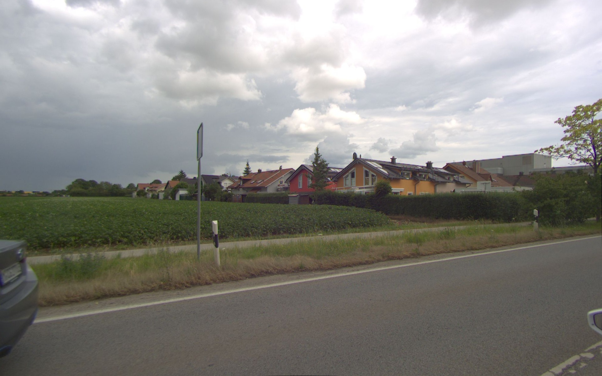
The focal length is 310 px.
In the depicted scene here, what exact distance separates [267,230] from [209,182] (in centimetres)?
5469

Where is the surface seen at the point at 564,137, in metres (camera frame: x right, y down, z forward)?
(15.84, -3.11, 18.73)

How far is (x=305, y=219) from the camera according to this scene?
1561 cm

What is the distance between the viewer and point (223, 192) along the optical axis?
60.1m

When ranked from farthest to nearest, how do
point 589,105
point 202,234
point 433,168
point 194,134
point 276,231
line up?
point 433,168, point 589,105, point 276,231, point 202,234, point 194,134

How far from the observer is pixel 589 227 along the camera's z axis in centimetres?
1356

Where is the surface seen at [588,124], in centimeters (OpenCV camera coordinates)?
(1603, -357, 1735)

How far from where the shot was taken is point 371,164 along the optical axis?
1483 inches

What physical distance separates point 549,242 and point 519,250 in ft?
6.97

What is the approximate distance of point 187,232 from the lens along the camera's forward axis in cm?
1259

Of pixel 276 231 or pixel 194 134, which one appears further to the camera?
pixel 276 231

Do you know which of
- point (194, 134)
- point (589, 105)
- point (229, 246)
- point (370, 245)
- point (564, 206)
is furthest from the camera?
point (589, 105)

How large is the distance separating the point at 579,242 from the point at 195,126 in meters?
12.0

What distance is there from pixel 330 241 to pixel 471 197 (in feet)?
59.0

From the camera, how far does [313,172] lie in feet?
126

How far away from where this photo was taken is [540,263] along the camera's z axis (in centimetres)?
672

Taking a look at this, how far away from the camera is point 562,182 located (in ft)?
54.9

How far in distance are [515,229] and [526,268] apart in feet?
23.4

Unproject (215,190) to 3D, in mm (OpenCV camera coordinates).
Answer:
(-18603, 3, 65158)

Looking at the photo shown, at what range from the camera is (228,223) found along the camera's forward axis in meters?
14.2

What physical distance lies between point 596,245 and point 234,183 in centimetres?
6511

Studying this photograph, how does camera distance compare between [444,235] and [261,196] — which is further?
[261,196]

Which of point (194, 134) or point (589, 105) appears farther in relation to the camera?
point (589, 105)
